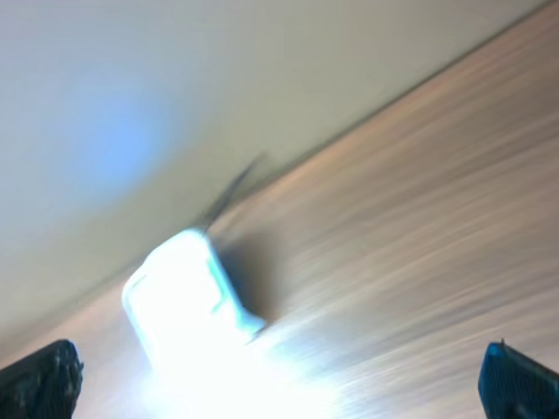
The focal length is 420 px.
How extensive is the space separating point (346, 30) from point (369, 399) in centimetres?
34.0

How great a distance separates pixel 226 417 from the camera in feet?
1.514

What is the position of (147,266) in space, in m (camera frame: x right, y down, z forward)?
(-0.153, 0.066, 0.481)

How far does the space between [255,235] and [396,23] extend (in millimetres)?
274

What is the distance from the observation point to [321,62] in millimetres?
389

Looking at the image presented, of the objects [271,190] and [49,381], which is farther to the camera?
[271,190]

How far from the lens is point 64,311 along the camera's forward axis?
64.4 centimetres

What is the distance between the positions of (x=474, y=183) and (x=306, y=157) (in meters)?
0.189

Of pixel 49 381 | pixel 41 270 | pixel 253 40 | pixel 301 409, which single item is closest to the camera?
pixel 49 381

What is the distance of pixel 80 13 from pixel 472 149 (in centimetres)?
35.5

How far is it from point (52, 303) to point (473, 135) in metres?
0.643

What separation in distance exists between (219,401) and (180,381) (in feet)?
0.204

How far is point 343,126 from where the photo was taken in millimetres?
484

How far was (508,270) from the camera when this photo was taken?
36.5 centimetres

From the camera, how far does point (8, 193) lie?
1.350ft

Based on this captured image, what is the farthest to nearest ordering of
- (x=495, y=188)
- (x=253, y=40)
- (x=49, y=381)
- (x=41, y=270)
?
(x=41, y=270) → (x=495, y=188) → (x=253, y=40) → (x=49, y=381)

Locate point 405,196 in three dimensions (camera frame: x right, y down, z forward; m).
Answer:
(0.129, -0.014, 0.427)

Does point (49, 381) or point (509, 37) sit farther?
point (509, 37)

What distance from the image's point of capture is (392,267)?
414 millimetres

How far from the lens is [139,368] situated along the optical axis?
0.541 m

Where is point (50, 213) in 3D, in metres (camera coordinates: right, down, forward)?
(-0.255, 0.005, 0.462)

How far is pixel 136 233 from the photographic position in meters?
0.553

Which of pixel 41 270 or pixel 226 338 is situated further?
pixel 41 270
